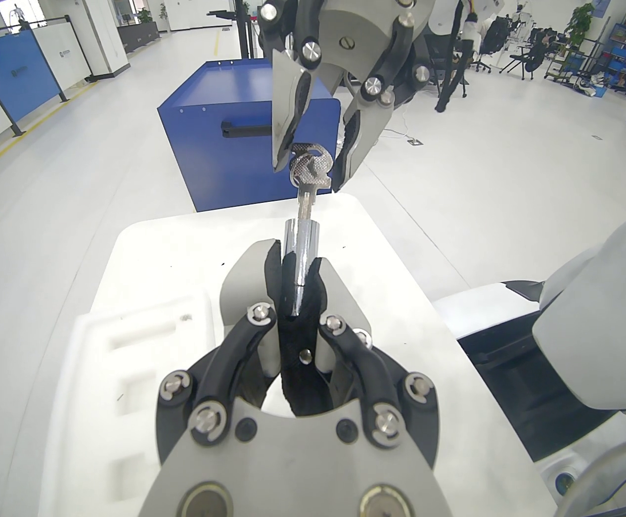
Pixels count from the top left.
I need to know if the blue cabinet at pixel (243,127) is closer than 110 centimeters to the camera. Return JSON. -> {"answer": true}
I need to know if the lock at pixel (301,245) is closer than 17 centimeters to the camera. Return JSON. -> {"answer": true}
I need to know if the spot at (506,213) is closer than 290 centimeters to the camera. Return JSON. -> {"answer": true}
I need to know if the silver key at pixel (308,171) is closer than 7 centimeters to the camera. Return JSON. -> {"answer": false}
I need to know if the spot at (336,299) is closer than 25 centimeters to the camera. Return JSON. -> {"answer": true}
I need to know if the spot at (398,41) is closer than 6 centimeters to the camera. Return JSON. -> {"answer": false}
